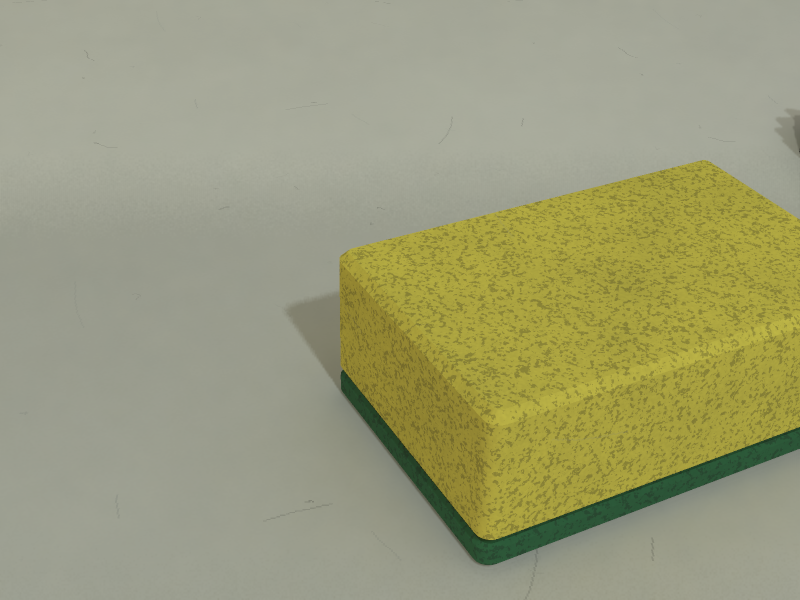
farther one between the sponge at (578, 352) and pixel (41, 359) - Pixel (41, 359).
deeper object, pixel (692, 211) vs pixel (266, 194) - Pixel (266, 194).
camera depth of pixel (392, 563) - 256 millimetres.
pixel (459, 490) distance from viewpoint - 254 millimetres.
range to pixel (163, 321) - 327 millimetres.
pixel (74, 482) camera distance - 275 millimetres.
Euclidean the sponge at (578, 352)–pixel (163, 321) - 123 millimetres.
